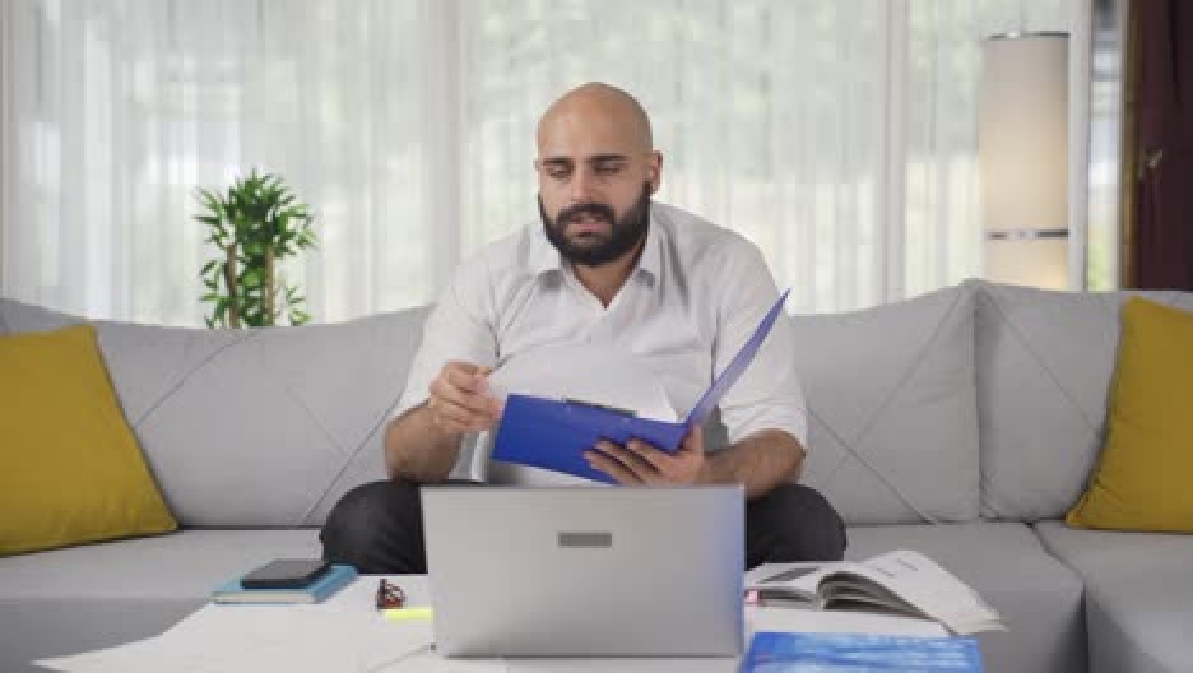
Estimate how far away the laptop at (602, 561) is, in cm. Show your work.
Edge pixels: (426, 571), (743, 571)
Real span across the line of sight ≈ 28.2 cm
Span in the image = 743 - 426 = 317 px
Focal length ≈ 1560 px
Depth = focal length · real span / span in the image = 1560 · 28.2 / 317 = 138.8 cm
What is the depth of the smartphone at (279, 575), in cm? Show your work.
Edge pixels: (244, 574), (325, 574)
Real span across the line of sight ≈ 8.9 cm
Span in the image = 325 - 244 = 81 px
Depth = focal length · real span / span in the image = 1560 · 8.9 / 81 = 171.4 cm
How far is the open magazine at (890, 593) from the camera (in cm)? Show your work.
Edge pixels: (744, 580), (1003, 620)
Real span across the line of sight ≈ 27.3 cm
Span in the image = √((1003 - 744)² + (620 - 580)²) = 262 px
Depth = focal length · real span / span in the image = 1560 · 27.3 / 262 = 162.5 cm
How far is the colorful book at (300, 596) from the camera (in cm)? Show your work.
Edge pixels: (212, 599), (355, 580)
Real span across the line of sight ≈ 15.9 cm
Span in the image = √((355 - 212)² + (599 - 580)²) = 144 px
Depth = focal length · real span / span in the image = 1560 · 15.9 / 144 = 172.2 cm
